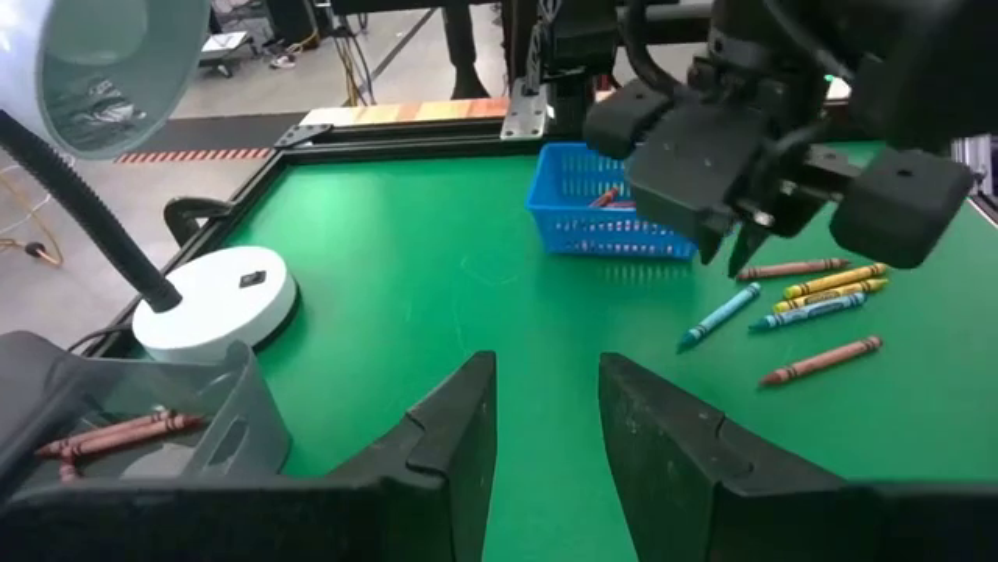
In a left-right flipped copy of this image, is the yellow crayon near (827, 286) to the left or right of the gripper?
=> left
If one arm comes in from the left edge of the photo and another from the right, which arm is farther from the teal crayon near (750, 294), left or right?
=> left
